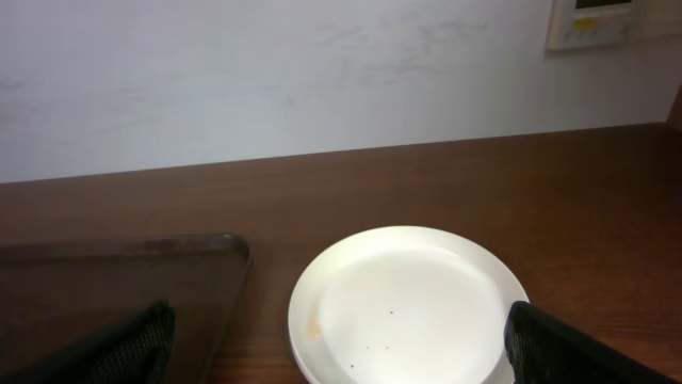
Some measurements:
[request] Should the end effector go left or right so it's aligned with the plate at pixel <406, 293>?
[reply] Right
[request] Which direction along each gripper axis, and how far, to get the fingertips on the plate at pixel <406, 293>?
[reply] 2.3 in to the right, 5.5 in down, 6.6 in forward
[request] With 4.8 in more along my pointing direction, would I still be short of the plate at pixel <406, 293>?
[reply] Yes
